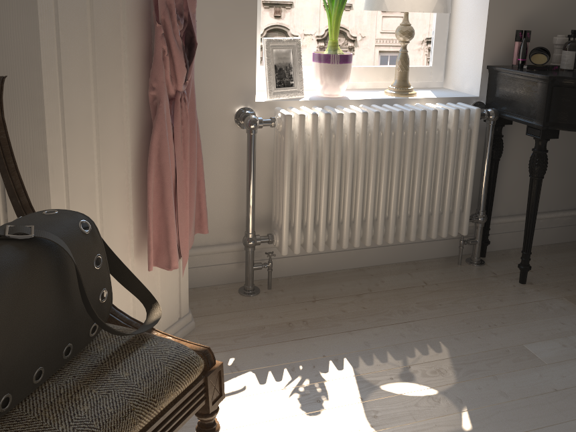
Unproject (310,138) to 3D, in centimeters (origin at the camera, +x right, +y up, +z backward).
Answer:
(8, 27, -204)

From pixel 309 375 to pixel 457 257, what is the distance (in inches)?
42.7

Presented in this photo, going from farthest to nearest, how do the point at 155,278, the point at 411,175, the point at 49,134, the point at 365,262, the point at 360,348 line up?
the point at 365,262
the point at 411,175
the point at 360,348
the point at 155,278
the point at 49,134

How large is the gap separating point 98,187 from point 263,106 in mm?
796

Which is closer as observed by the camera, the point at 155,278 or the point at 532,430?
the point at 532,430

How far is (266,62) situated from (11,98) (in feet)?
3.36

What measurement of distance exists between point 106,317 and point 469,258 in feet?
6.13

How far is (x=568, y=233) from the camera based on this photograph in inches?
109

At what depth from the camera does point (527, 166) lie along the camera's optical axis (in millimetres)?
2574

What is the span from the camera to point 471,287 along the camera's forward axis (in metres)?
2.32

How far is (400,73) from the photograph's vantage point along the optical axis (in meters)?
2.31

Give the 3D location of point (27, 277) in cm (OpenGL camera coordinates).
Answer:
(-36, -8, -83)

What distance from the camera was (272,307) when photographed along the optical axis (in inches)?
83.9

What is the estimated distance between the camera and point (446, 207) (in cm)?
231

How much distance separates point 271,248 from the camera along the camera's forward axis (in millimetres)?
2303

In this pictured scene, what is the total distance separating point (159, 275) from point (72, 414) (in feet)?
3.08

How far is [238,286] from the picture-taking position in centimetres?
227

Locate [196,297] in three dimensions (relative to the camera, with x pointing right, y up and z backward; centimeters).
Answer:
(-33, -29, -219)

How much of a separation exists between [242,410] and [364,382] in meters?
0.36

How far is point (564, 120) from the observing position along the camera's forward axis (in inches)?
81.8

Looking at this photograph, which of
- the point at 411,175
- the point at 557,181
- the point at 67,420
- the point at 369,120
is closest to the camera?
the point at 67,420

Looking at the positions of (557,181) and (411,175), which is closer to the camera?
(411,175)
